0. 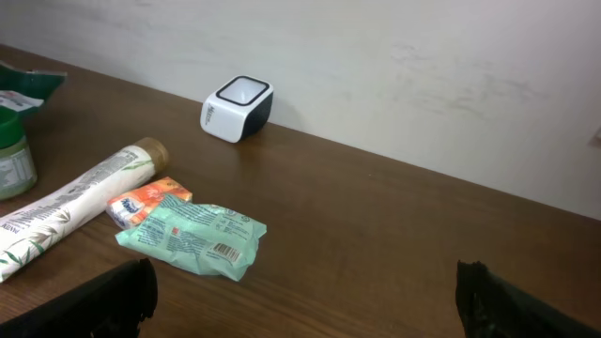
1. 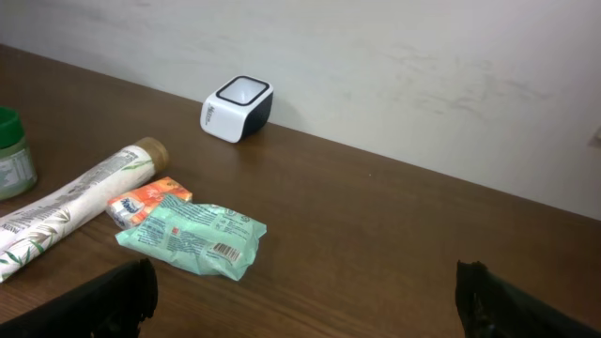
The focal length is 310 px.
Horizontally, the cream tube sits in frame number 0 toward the left.
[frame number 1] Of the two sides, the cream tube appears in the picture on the left.
